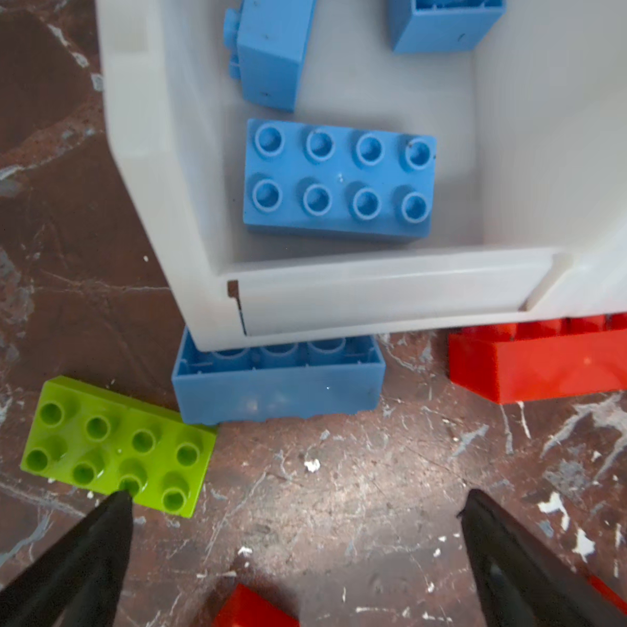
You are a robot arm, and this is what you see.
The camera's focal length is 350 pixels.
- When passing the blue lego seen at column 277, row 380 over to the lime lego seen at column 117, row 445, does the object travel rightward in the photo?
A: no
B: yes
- A
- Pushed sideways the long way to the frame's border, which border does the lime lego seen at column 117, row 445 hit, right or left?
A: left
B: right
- B
